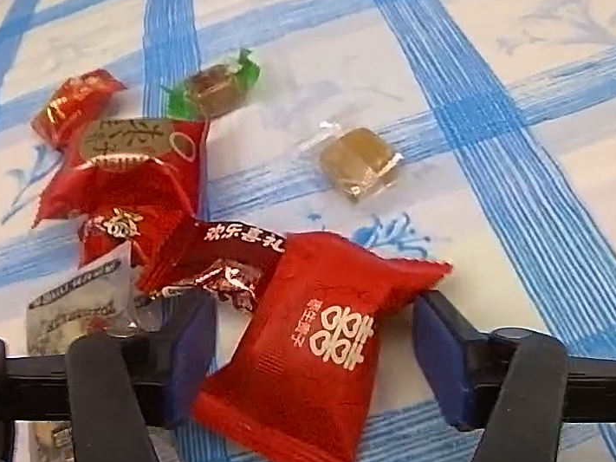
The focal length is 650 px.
[request] How wide does the small brown candy at (359, 161) measure? Report lengths in meters.
[reply] 0.023 meters
[request] What's the range from the camera to the small brown candy at (359, 161)? Report lengths in meters.
[reply] 0.215 meters
[request] Find the real distance, not the image one, between the red packet at (293, 396) and the small brown candy at (359, 161). Report lengths in meters.
[reply] 0.098 meters
